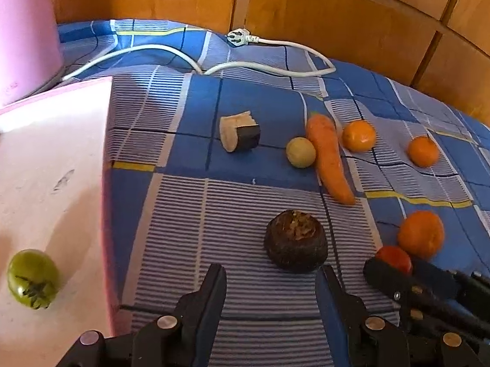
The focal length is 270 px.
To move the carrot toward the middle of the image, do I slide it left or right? left
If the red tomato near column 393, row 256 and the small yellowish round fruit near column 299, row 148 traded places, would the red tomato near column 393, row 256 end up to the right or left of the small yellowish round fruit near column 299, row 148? left
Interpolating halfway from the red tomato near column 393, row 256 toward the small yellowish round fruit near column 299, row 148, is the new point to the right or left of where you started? left
